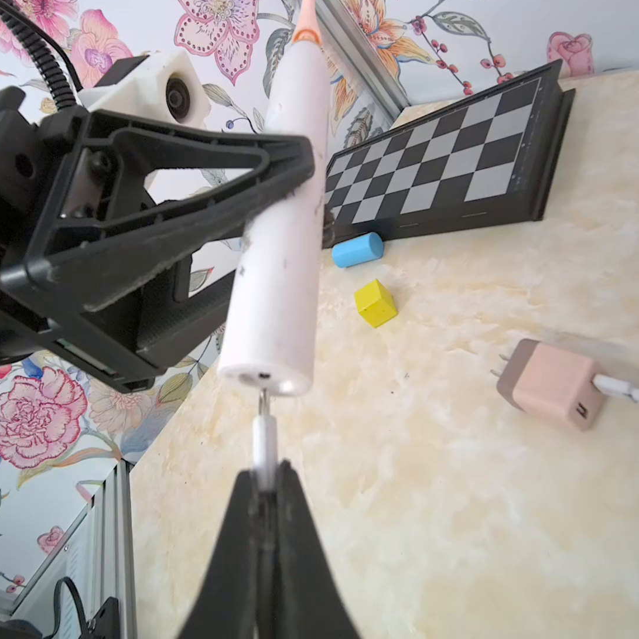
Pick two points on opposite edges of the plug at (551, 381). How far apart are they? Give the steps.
Physical size ≈ 4.2 cm
Opposite edges: (540, 417), (563, 349)
Apparent size = √((563 - 540)² + (417 - 349)²) = 72 px
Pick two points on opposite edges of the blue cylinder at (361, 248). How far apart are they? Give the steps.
Physical size ≈ 6.2 cm
Opposite edges: (333, 257), (382, 243)
Apparent size = √((382 - 333)² + (257 - 243)²) = 51 px
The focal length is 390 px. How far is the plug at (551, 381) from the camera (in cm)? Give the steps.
Depth = focal length · physical size / apparent size = 390 · 4.2 / 72 = 22.8 cm
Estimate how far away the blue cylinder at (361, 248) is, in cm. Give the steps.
Depth = focal length · physical size / apparent size = 390 · 6.2 / 51 = 47.4 cm
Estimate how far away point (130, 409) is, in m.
0.654
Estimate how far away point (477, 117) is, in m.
0.419
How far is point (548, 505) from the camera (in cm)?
23.0
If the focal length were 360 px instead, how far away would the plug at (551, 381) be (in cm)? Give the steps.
Depth = focal length · physical size / apparent size = 360 · 4.2 / 72 = 21.0 cm
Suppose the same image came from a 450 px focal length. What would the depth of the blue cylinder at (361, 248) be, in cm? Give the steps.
Depth = focal length · physical size / apparent size = 450 · 6.2 / 51 = 54.7 cm
